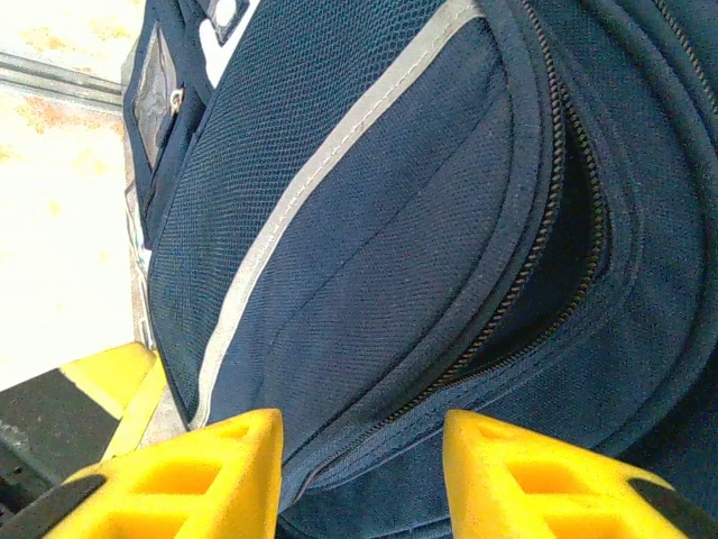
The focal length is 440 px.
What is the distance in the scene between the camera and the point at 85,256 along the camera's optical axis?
2.169 feet

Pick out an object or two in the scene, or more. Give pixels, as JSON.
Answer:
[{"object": "zip", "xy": [550, 247]}, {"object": "bag", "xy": [393, 226]}]

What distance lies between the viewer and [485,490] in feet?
0.212

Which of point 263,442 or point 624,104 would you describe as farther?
point 624,104

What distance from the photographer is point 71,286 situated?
642 mm

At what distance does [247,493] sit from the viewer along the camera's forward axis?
6.8 centimetres

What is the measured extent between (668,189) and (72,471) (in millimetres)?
236

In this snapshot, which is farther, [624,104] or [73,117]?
[73,117]

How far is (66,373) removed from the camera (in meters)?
0.197

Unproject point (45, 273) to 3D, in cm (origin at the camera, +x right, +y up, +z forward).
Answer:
(-45.7, -1.1, 62.3)

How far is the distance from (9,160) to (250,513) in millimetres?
748

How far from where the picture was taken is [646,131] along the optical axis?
100 millimetres

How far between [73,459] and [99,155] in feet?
2.101

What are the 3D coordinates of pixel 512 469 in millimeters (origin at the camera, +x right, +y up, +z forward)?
(24, -33, 70)

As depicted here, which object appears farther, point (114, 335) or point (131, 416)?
point (114, 335)

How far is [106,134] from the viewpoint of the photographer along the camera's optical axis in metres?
0.703

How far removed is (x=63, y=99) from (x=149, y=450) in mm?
783

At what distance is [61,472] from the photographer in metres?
0.183
